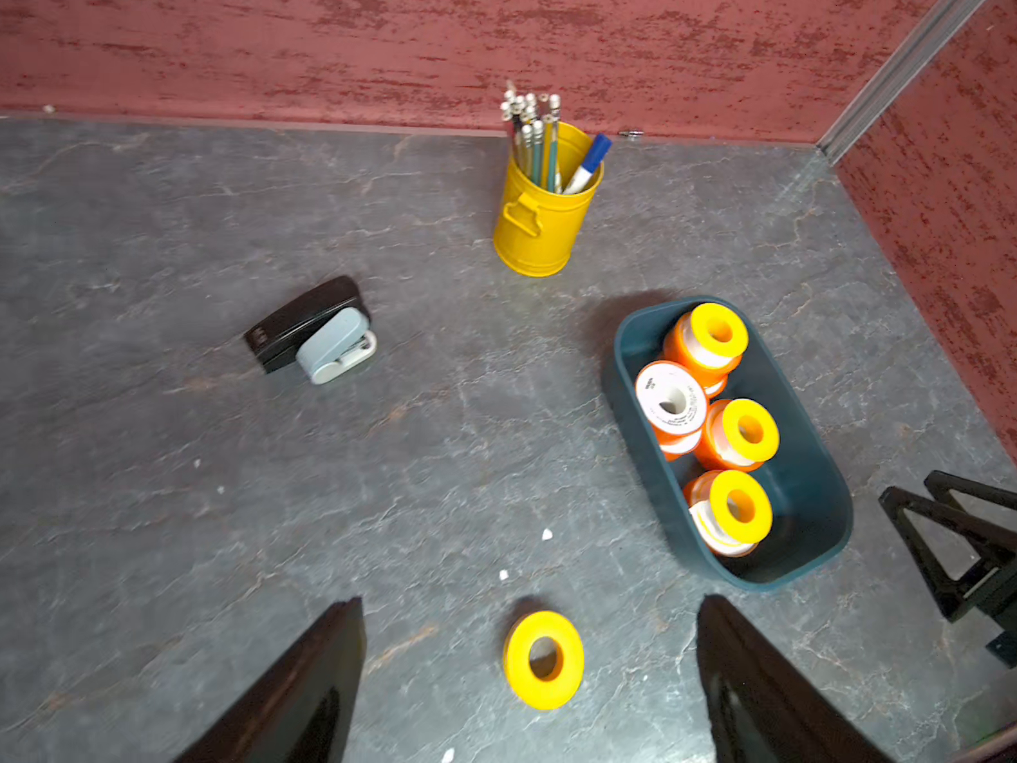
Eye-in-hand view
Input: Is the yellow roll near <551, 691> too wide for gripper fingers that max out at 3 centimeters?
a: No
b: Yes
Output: b
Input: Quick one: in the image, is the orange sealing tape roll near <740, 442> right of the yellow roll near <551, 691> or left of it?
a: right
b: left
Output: a
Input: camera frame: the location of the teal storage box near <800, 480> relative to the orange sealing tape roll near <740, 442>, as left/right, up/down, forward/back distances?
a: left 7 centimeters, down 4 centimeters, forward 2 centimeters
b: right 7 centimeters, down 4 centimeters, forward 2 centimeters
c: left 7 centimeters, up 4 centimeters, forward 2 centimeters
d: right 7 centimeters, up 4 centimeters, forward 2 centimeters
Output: b
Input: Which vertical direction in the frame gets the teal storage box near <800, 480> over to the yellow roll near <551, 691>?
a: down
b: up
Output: a
